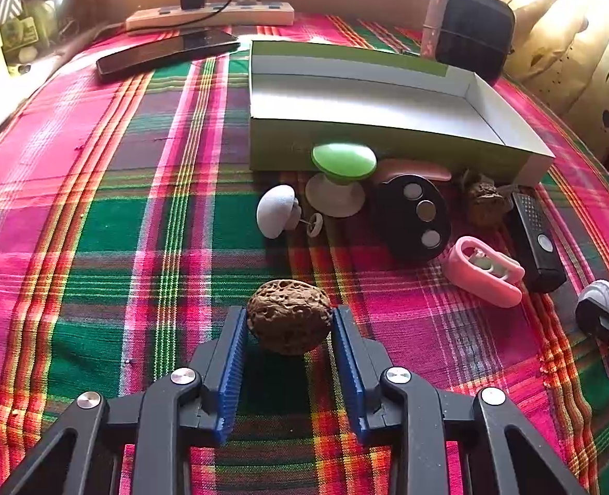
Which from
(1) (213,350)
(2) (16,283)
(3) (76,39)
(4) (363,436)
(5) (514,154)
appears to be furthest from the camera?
(3) (76,39)

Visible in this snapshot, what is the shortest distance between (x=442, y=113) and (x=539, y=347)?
0.726 feet

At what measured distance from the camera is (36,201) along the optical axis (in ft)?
0.490

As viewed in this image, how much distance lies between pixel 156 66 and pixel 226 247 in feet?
0.788

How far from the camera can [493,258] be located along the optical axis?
14.8cm

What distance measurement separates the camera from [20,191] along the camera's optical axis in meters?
0.152

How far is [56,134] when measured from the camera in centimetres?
19.0

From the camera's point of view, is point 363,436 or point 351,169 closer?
point 363,436

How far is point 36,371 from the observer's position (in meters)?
0.096

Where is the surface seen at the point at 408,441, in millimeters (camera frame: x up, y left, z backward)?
(-41, -22, -55)

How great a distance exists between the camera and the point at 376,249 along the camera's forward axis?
0.161m

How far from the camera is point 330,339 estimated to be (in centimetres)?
13.0

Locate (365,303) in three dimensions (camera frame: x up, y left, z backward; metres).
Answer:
(-0.026, -0.028, -0.142)

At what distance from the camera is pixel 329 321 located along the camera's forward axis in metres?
0.111

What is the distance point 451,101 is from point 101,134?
0.327 m

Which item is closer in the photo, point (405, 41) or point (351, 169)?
point (351, 169)

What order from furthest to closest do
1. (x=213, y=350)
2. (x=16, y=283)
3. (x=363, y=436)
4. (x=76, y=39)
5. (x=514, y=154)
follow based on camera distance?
(x=76, y=39), (x=514, y=154), (x=16, y=283), (x=213, y=350), (x=363, y=436)

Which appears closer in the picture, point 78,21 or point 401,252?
point 401,252

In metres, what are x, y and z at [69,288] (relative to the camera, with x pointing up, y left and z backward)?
(-0.021, 0.113, -0.123)

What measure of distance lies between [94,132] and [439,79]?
0.326 meters

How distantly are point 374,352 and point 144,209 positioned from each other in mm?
137

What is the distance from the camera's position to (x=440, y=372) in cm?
12.6

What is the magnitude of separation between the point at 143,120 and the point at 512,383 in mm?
291
